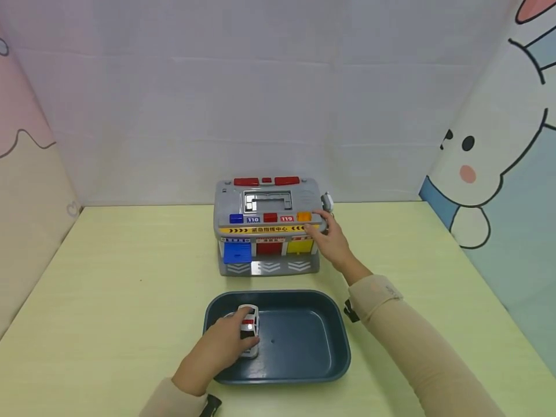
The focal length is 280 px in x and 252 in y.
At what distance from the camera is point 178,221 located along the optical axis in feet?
2.519

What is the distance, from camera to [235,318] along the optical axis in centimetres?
44.6

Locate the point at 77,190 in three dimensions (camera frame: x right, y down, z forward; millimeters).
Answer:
(-541, -53, 698)

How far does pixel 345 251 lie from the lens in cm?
52.5

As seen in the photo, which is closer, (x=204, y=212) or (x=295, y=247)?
(x=295, y=247)

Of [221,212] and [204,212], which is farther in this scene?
[204,212]

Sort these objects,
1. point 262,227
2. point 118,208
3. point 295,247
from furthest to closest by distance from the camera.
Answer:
point 118,208, point 295,247, point 262,227

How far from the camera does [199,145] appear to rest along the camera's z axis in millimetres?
631

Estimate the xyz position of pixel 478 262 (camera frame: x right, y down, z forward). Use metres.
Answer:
(0.439, 0.131, 0.652)

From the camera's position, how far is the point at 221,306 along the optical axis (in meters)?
0.514

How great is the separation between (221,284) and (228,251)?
0.110m

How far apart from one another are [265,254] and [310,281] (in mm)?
118

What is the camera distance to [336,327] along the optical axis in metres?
0.514

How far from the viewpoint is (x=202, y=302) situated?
558mm

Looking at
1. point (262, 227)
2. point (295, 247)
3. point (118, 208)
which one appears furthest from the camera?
point (118, 208)

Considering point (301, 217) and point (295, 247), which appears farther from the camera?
point (295, 247)

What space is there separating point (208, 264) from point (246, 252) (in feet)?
0.490

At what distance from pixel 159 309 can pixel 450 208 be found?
29.07 inches

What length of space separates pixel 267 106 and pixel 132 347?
0.598 meters

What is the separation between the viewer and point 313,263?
0.642m

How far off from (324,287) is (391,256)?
193 mm

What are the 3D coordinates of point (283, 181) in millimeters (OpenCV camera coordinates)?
(12, -68, 627)

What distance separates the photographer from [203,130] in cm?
62.0
